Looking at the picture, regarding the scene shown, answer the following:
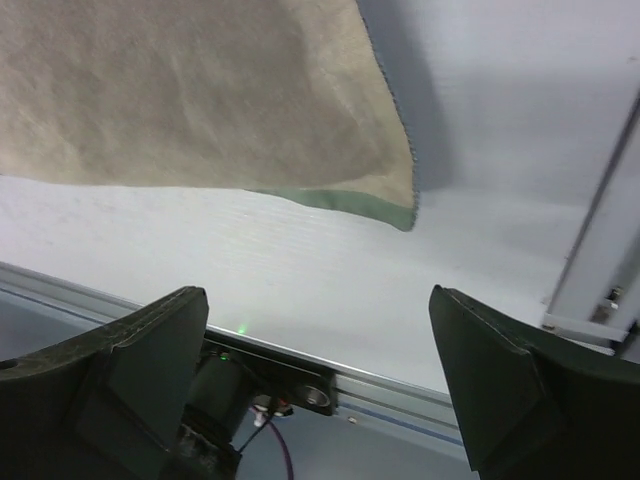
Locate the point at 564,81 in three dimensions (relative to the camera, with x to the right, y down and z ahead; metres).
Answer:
(0.092, -0.059, 0.146)

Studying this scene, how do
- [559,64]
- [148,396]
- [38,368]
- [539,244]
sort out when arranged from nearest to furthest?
[38,368] < [148,396] < [559,64] < [539,244]

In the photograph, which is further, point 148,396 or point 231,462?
point 231,462

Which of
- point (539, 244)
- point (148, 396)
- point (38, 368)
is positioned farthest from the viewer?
point (539, 244)

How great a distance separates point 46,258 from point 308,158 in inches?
14.66

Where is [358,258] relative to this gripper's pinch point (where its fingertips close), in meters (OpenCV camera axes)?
(0.029, -0.007, 0.096)

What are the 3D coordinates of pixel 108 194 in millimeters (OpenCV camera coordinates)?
(-156, -34, 297)

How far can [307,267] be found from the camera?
0.880 feet

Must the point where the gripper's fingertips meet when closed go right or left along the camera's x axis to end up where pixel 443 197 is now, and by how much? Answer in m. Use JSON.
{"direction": "right", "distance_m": 0.066}

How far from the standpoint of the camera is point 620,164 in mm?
159

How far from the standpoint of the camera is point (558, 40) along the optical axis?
139 mm

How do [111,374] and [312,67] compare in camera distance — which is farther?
[312,67]

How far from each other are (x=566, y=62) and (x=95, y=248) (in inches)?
14.54

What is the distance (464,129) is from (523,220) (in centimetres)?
5.6

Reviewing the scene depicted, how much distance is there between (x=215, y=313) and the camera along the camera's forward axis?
13.91 inches

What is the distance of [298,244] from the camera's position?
257 mm

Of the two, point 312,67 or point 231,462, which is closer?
point 312,67

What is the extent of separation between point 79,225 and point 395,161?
0.958 ft

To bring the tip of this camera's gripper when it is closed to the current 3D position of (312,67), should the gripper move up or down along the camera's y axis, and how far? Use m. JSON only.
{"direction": "up", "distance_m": 0.086}

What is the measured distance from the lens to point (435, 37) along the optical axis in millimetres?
152

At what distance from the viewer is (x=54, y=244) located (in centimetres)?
38.4

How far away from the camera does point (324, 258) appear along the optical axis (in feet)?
0.84

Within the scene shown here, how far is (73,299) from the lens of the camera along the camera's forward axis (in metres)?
0.46

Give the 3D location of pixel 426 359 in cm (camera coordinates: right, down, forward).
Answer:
(8.0, 8.8, 29.0)

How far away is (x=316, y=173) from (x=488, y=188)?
0.267 feet

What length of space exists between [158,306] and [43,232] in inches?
13.20

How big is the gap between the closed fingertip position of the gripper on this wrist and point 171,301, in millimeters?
50
